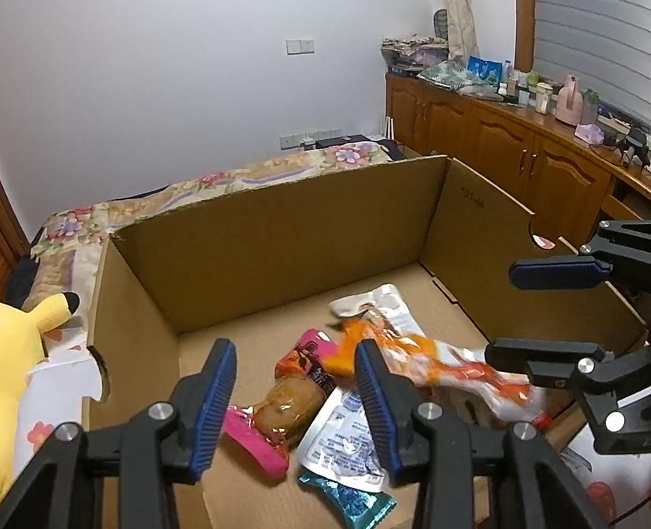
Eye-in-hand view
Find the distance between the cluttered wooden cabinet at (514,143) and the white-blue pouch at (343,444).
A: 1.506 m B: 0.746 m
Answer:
A: 1.506 m
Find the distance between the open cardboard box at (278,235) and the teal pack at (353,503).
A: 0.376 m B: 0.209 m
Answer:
B: 0.209 m
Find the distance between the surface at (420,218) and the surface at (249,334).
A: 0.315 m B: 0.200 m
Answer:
B: 0.200 m
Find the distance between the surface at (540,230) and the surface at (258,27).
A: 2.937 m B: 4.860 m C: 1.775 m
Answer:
C: 1.775 m
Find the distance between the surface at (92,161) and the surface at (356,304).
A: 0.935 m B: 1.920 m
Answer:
B: 1.920 m
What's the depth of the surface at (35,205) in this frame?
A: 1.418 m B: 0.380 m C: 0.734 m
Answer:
A: 1.418 m
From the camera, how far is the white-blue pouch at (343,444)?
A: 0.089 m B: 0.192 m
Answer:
B: 0.192 m
